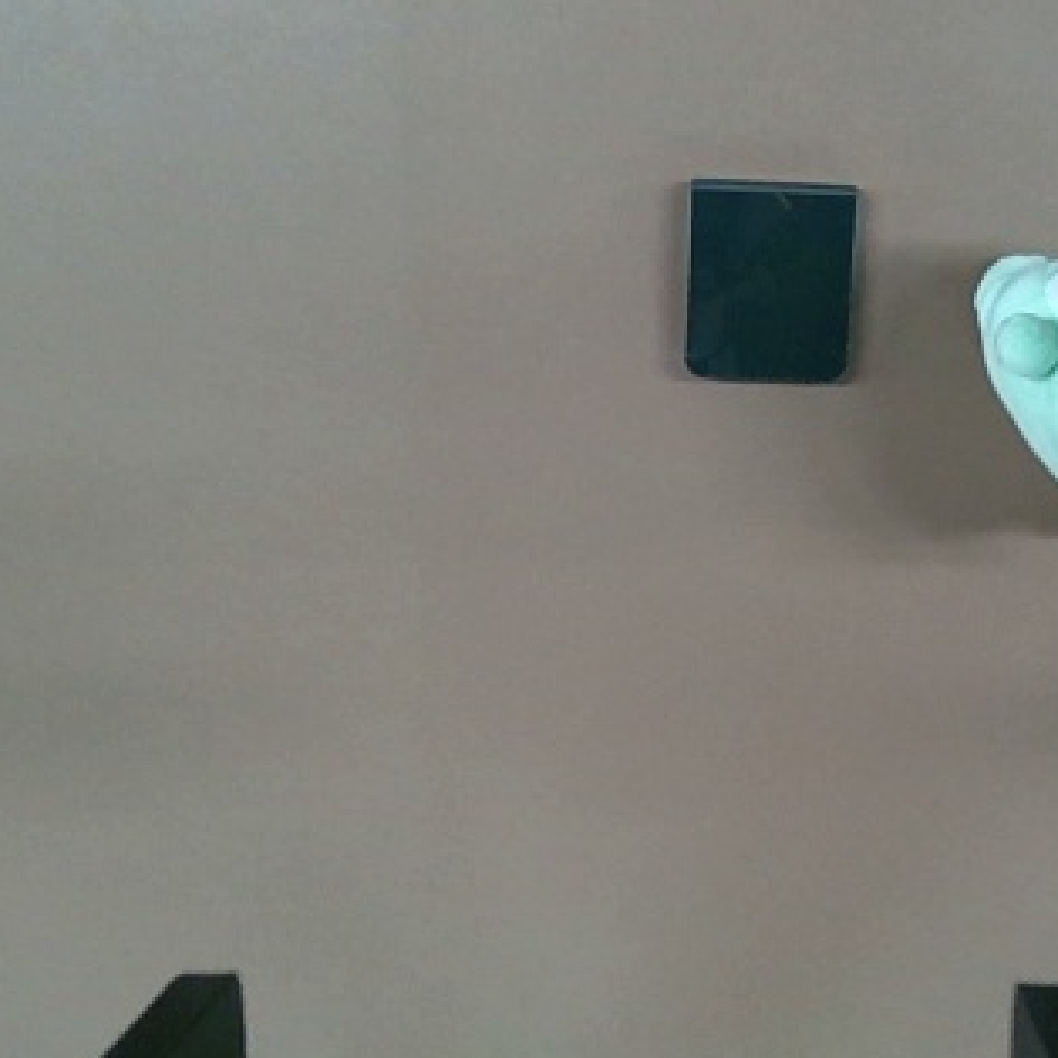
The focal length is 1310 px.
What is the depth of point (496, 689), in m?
0.63
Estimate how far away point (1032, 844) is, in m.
0.65
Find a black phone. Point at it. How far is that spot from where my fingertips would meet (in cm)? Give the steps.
Where the fingertips would meet: at (640, 1015), depth ≈ 16.4 cm
Black phone: at (773, 247), depth ≈ 56.6 cm
Forward = object depth − fingertip depth = 56.6 − 16.4 = 40.2 cm
Right of the fingertips ≈ 3.1 cm
Down from the fingertips ≈ -18.7 cm
Straight-line distance = √(forward² + right² + down²) = √(40.2² + 3.1² + (-18.7)²) = 44.4 cm
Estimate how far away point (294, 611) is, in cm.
61.8
